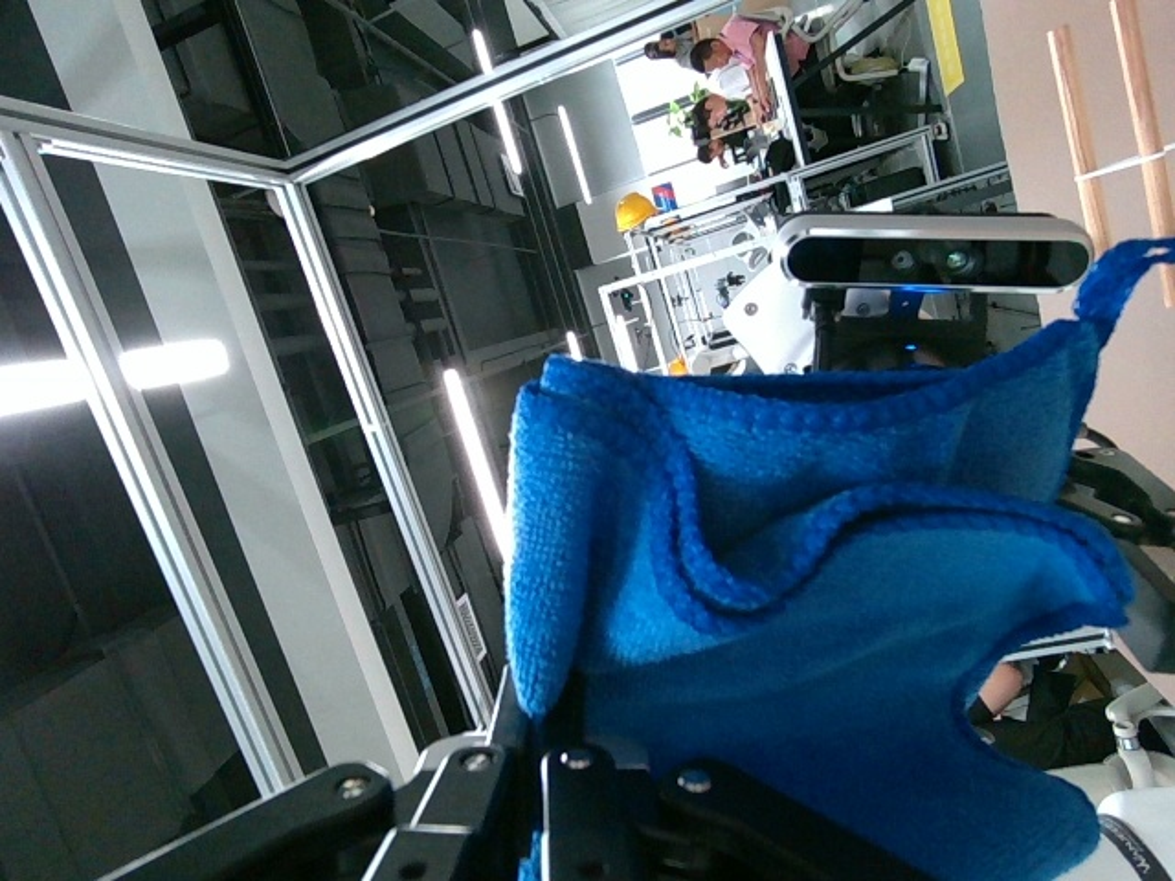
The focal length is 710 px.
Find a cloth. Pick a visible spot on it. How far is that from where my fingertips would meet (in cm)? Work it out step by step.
Where the fingertips would meet: at (545, 702), depth: about 16.4 cm
Cloth: at (781, 569), depth: about 12.7 cm
Ahead = object depth - fingertip depth = 12.7 - 16.4 = -3.7 cm
Right of the fingertips: about 4.5 cm
Down from the fingertips: about -3.7 cm
Distance = sqrt(ahead^2 + right^2 + down^2) = sqrt((-3.7)^2 + 4.5^2 + (-3.7)^2) = 6.9 cm
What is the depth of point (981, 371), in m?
0.131
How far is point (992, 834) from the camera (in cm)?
13.9
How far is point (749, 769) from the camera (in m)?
0.142
